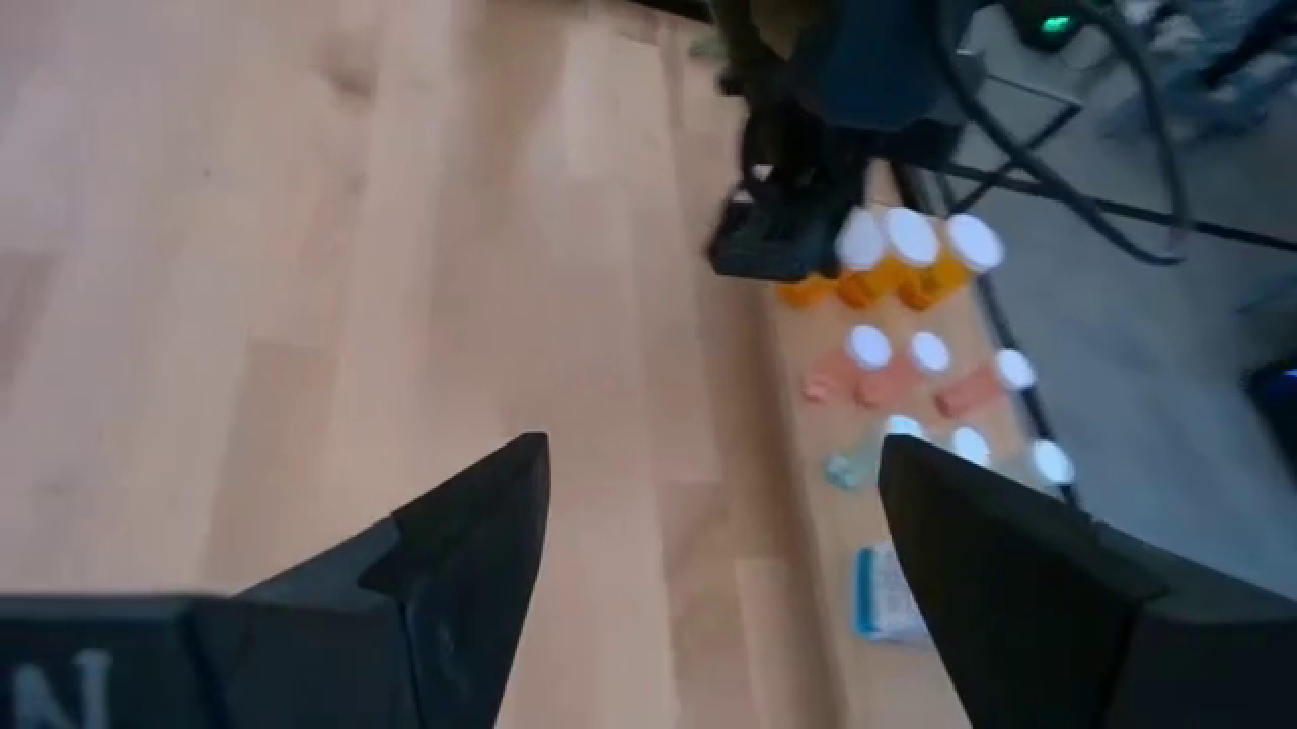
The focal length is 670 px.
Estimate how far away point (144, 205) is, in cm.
37.8
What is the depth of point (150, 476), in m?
0.32
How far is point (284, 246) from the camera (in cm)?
39.7
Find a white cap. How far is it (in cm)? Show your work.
Pixel: (975, 241)
Edge pixels: (949, 219), (997, 266)
Size in pixels = sqrt((997 - 949)^2 + (266 - 219)^2) = 67 px
Real size: about 4.6 cm
Depth = focal length * real size / size in pixels = 670 * 4.6 / 67 = 46.0 cm
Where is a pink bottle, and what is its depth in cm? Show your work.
Pixel: (1006, 373)
Edge pixels: (937, 403), (1030, 362)
Size in pixels = sqrt((1030 - 937)^2 + (403 - 362)^2) = 102 px
Real size: about 6.4 cm
Depth = focal length * real size / size in pixels = 670 * 6.4 / 102 = 42.0 cm
